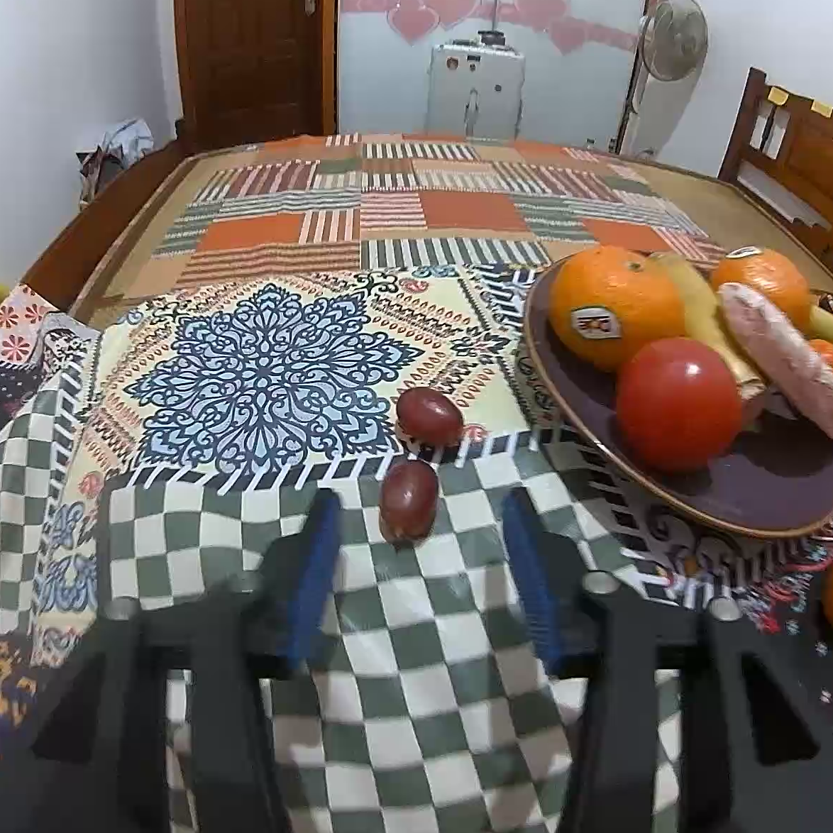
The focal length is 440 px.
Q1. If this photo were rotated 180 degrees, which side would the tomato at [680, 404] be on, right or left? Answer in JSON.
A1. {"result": "left"}

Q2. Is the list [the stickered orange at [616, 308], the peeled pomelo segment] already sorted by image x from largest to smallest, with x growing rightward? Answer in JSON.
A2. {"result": "no"}

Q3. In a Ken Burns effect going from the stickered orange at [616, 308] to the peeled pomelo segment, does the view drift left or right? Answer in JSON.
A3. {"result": "right"}

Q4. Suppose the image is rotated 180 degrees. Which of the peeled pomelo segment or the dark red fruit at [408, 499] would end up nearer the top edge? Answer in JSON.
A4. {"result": "the dark red fruit"}

